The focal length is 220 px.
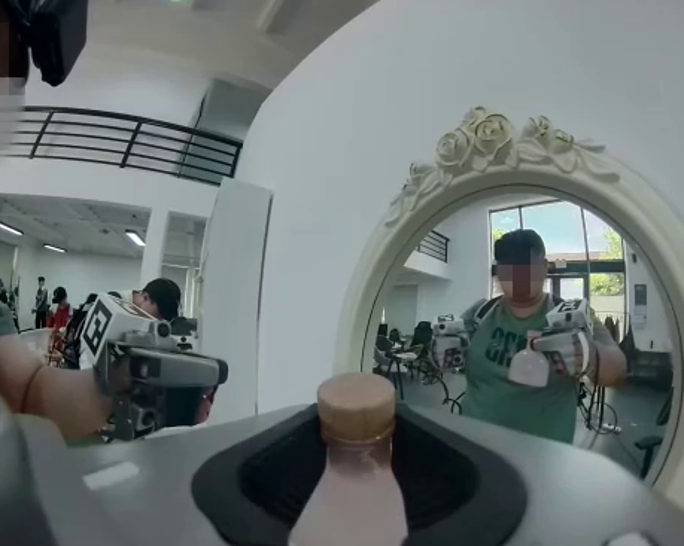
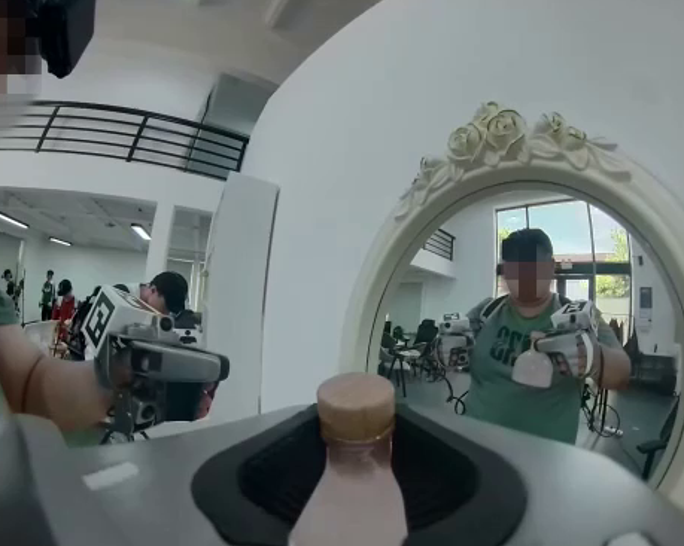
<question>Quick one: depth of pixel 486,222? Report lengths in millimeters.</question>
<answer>That's 260 mm.</answer>
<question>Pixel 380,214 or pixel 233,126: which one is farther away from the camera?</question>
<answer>My answer is pixel 233,126.</answer>
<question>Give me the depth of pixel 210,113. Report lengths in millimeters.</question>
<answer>Depth: 3300 mm.</answer>
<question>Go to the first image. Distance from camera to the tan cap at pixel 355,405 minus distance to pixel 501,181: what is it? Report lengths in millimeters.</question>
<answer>I'd say -136 mm.</answer>
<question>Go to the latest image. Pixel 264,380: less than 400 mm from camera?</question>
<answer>no</answer>
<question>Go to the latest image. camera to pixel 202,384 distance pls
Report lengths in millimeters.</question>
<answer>About 193 mm.</answer>
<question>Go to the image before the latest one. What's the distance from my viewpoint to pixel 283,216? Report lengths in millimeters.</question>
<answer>Depth: 878 mm.</answer>
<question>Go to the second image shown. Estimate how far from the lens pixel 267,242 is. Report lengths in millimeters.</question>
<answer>Approximately 1068 mm.</answer>
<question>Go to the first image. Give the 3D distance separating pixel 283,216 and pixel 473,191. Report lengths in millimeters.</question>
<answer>Around 746 mm, point to point.</answer>
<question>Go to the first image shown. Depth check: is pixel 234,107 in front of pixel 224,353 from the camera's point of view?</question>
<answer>no</answer>
